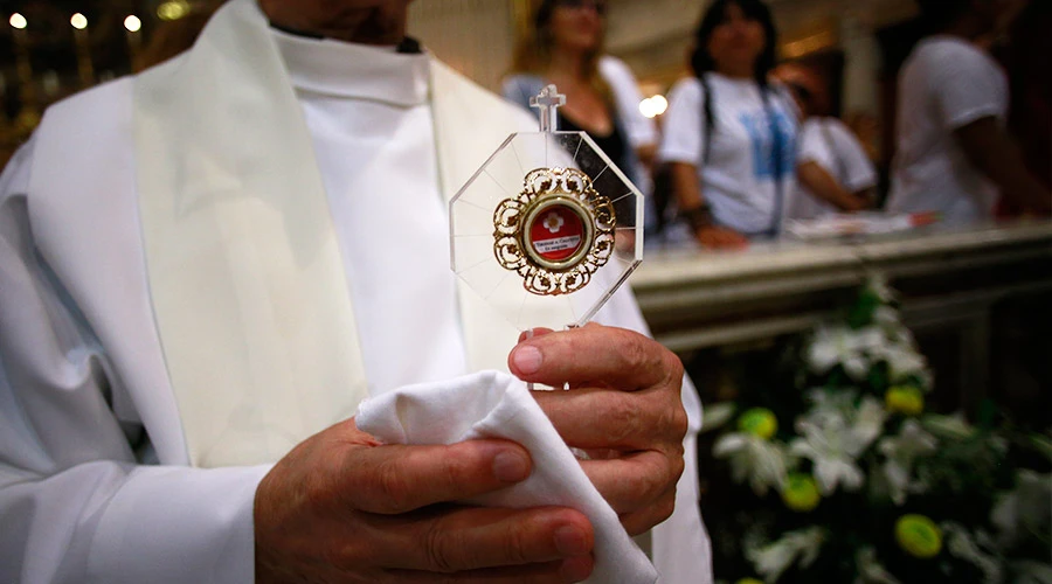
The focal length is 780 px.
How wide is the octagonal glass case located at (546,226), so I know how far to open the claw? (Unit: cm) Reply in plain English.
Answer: Approximately 13.1 cm.
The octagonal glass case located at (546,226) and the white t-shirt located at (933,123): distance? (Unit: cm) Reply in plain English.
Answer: About 155.3 cm apart.
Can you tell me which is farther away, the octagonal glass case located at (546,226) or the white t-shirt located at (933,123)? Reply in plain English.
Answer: The white t-shirt.
